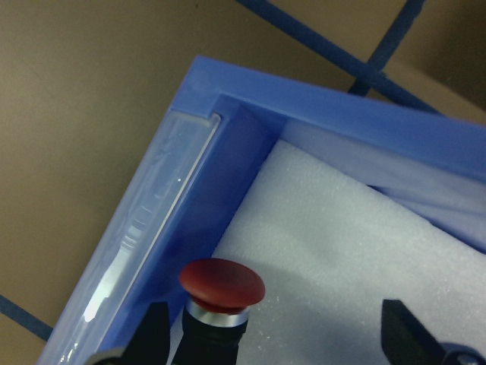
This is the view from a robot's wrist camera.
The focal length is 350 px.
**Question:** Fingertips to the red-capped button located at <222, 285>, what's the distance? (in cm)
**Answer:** 3.1 centimeters

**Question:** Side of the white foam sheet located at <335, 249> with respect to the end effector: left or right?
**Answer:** right

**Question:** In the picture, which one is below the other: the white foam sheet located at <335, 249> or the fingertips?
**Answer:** the fingertips

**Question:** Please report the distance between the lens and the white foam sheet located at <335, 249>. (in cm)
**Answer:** 18.2 centimeters

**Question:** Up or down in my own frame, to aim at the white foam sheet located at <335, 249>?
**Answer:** up

